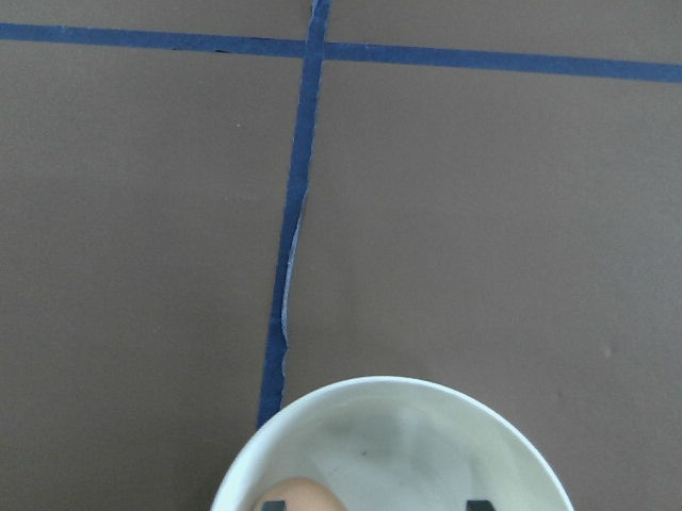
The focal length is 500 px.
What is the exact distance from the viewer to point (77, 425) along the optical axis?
214 millimetres

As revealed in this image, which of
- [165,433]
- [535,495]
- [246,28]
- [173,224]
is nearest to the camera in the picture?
[535,495]

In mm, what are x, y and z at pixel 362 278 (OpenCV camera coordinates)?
(10, 9, 222)

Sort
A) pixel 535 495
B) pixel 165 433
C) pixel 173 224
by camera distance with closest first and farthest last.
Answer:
pixel 535 495
pixel 165 433
pixel 173 224

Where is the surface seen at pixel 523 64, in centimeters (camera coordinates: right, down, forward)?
(8.9, -9.5, 24.2)

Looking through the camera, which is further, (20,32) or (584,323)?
(20,32)

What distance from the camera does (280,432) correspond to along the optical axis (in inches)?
6.94

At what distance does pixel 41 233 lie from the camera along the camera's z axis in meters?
0.234

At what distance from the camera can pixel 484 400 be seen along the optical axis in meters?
0.210

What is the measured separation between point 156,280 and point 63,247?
4.8cm

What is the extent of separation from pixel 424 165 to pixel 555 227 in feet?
0.215

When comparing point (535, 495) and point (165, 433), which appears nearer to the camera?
point (535, 495)

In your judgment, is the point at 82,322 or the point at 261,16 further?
the point at 261,16

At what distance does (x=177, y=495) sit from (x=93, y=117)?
0.183 m

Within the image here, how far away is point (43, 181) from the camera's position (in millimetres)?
240

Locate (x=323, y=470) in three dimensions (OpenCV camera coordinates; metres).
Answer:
(-0.007, 0.087, 0.203)

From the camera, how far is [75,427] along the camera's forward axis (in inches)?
8.41

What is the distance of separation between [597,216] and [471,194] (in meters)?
0.057

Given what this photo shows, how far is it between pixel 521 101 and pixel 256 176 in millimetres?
132

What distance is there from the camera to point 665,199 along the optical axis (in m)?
0.224

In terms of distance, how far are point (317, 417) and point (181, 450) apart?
0.065 meters

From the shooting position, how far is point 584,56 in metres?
0.242

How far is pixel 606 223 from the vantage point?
0.223 meters
